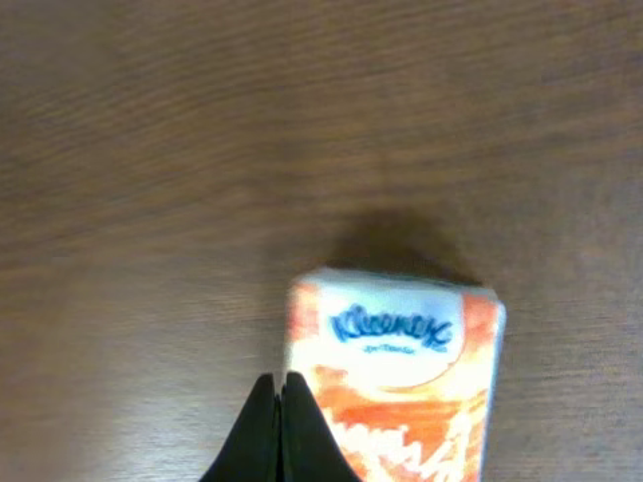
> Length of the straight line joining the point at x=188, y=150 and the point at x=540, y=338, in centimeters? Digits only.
12.7
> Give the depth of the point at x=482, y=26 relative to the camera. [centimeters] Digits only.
12.7
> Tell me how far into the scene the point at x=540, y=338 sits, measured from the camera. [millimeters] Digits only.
133
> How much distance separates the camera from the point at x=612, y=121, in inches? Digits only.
4.9
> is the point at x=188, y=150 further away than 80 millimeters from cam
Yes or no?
Yes.
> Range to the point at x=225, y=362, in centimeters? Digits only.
15.4
